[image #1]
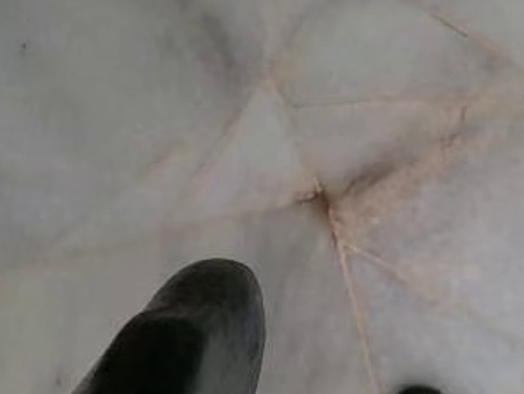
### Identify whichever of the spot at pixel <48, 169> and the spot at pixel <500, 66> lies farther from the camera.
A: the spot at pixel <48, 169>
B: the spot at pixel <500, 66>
A

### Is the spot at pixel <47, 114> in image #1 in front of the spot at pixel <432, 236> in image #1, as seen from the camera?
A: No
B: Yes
A

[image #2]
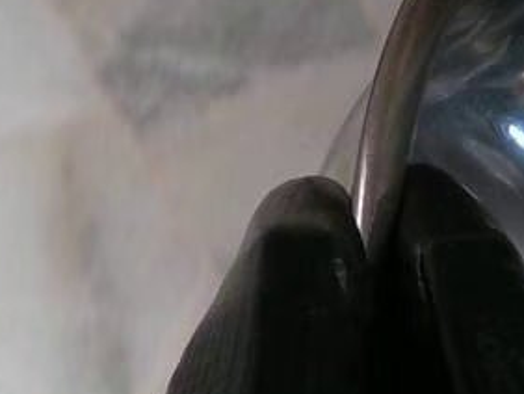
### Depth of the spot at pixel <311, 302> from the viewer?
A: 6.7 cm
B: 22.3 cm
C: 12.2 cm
A

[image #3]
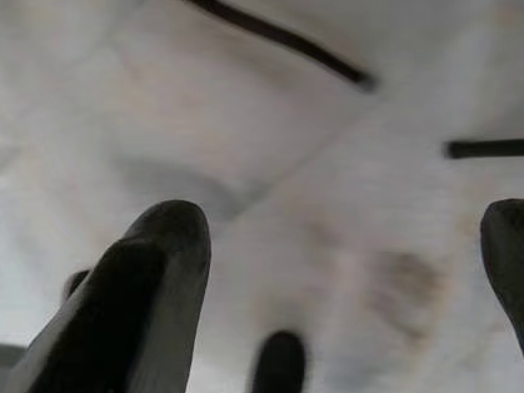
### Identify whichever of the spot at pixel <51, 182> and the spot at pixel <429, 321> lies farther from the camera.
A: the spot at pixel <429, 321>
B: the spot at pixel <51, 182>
B

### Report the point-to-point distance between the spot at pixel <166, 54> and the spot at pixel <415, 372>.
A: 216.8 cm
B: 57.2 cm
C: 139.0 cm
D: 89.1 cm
B

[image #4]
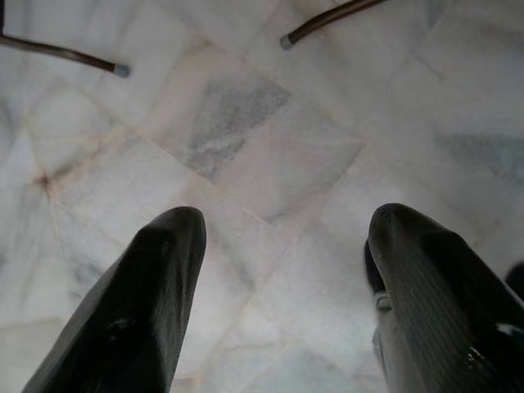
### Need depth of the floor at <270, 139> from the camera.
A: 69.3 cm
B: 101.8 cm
A

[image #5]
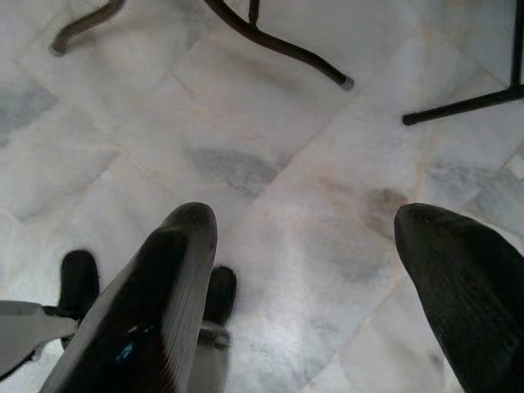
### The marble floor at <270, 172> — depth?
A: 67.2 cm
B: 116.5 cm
A

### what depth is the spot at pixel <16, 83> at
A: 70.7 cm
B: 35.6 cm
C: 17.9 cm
A

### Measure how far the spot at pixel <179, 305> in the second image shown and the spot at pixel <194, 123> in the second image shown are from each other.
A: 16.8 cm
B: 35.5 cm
A

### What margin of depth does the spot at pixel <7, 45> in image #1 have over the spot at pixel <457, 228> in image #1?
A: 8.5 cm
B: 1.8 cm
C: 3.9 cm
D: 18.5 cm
D

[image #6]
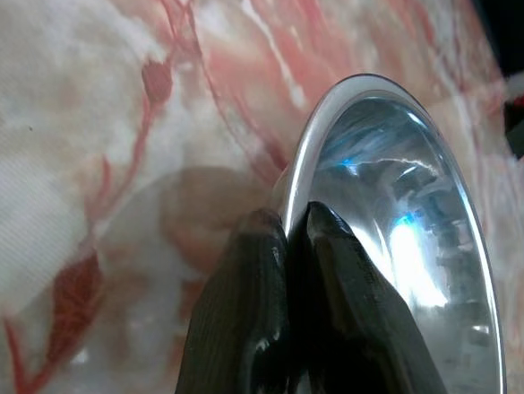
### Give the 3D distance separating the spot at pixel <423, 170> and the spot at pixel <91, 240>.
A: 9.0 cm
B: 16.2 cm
B

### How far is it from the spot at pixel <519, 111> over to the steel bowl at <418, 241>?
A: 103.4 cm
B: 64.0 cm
B

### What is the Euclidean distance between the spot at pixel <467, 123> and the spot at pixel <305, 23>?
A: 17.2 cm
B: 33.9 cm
B

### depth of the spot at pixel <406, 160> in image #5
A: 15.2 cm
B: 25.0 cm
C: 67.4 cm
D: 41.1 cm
C

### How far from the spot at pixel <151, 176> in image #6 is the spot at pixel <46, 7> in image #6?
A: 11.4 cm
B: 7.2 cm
B

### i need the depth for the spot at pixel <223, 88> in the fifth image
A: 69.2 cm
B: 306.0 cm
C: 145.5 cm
A

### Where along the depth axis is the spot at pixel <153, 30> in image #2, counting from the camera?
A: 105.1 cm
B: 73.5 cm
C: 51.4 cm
B

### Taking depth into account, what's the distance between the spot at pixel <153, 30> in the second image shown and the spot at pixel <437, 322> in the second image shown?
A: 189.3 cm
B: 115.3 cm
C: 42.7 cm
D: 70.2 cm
D

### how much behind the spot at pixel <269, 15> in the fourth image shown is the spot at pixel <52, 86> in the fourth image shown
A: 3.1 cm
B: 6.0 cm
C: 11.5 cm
C

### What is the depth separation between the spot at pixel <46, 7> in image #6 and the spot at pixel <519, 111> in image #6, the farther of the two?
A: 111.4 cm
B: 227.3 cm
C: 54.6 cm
C

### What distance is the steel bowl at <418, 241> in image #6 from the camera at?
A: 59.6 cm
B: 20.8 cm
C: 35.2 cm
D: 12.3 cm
B

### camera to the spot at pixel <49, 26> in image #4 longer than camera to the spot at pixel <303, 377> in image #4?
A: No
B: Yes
B

